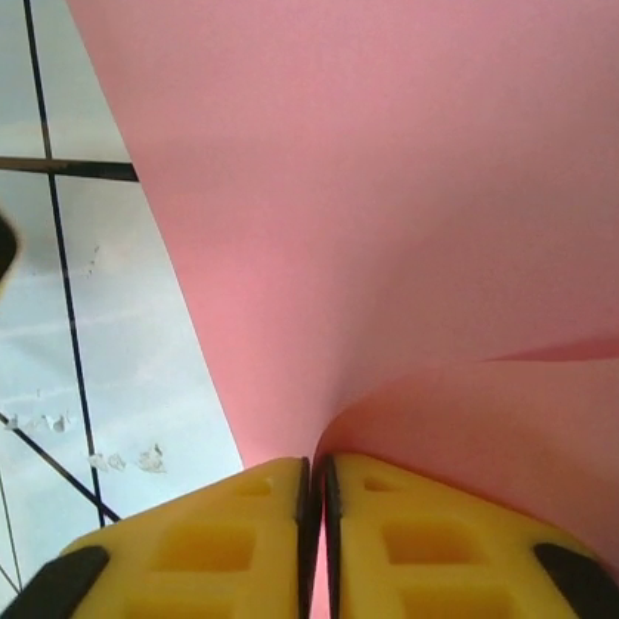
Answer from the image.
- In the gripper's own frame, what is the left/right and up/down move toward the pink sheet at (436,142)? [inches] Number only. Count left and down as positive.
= [-0.5, -2.2]
